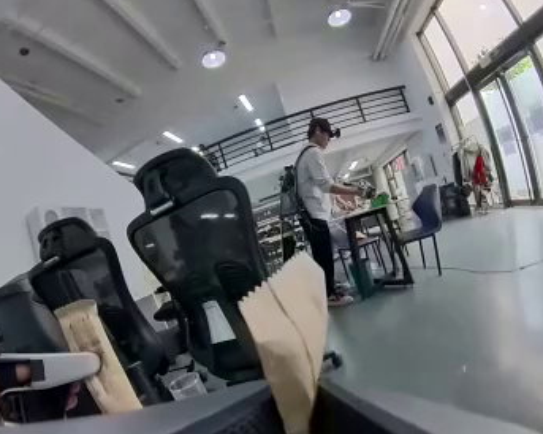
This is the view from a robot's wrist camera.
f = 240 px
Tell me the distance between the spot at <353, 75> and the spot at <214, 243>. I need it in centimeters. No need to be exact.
634 centimeters
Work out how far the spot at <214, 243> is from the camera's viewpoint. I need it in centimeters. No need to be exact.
82 centimeters
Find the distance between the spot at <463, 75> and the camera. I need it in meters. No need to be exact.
3.42 meters
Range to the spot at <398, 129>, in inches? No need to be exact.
213 inches
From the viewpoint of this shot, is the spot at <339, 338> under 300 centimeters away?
yep
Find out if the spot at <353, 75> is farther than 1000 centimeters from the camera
nope
